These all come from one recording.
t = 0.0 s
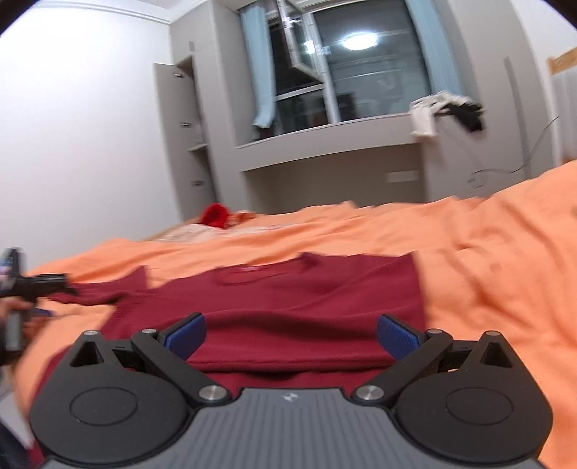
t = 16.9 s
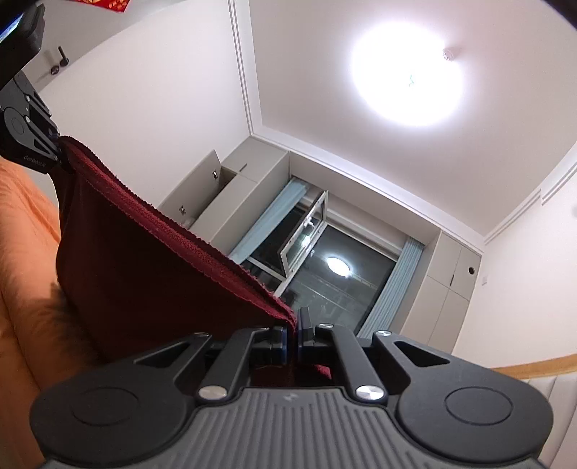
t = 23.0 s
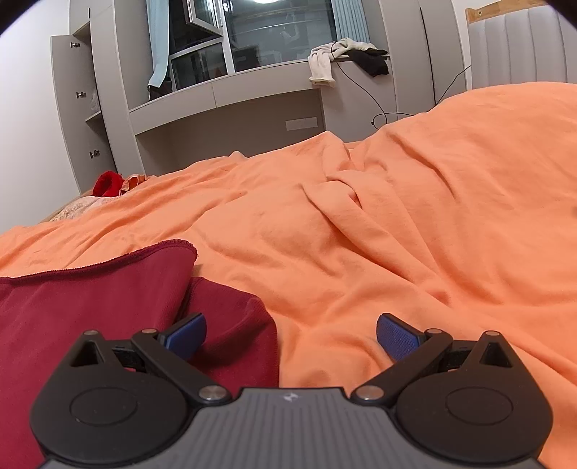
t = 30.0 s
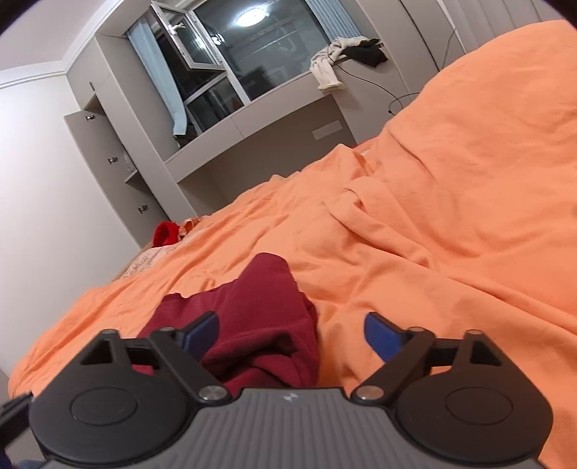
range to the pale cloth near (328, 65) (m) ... 1.34
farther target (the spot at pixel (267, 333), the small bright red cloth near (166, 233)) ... small bright red cloth near (166, 233)
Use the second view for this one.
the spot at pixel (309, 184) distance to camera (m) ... 3.10
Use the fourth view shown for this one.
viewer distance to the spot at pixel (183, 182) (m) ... 2.03
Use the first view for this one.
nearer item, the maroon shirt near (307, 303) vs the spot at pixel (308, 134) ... maroon shirt near (307, 303)
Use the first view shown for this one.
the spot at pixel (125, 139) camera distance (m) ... 1.59
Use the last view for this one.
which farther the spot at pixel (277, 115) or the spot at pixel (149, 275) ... spot at pixel (277, 115)
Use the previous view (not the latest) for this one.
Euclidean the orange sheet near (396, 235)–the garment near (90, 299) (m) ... 0.29
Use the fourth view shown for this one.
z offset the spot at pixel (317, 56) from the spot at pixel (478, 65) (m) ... 1.20
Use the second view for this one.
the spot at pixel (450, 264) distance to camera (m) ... 2.24
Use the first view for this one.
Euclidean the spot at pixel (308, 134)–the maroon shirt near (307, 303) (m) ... 1.64
